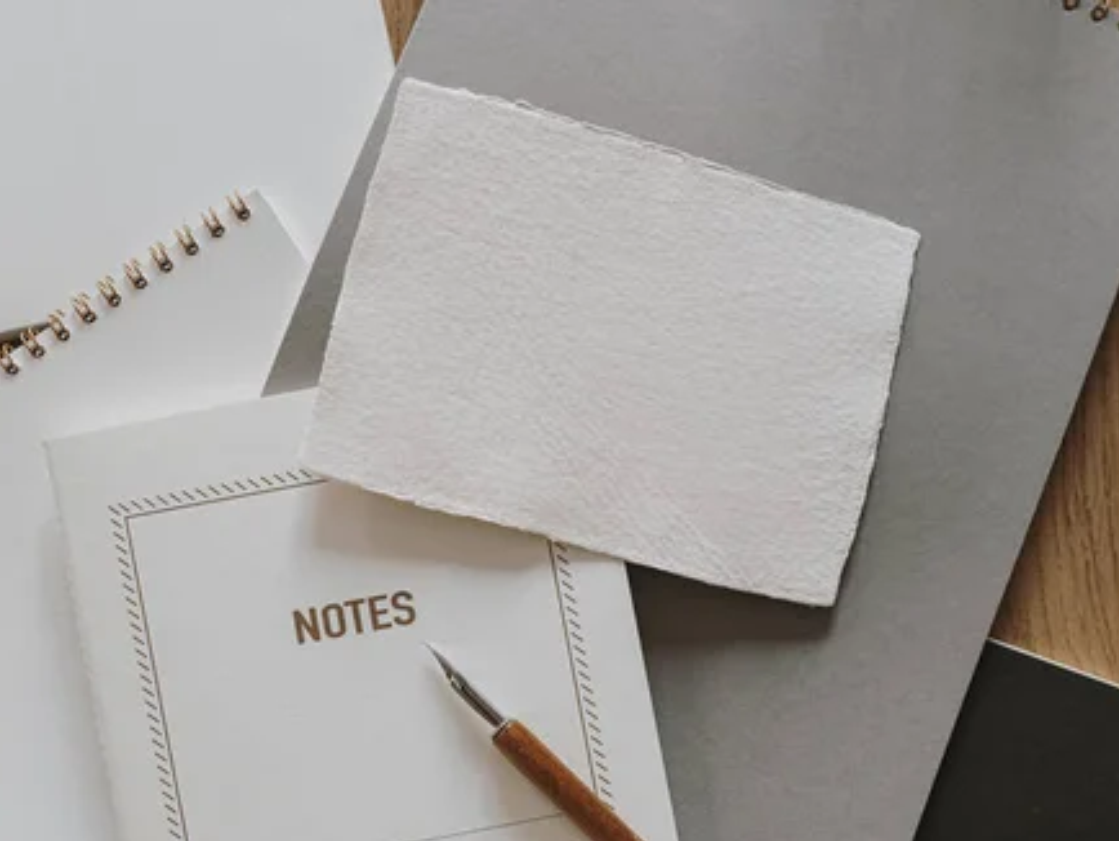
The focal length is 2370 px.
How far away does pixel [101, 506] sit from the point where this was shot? Roughly 24.6 inches
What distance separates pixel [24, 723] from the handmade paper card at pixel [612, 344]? Roughly 7.4 inches
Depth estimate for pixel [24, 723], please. Roughly 25.1 inches
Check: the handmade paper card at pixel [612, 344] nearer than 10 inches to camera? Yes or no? No
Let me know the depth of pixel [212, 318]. Roughly 25.1 inches
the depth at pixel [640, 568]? Roughly 24.8 inches
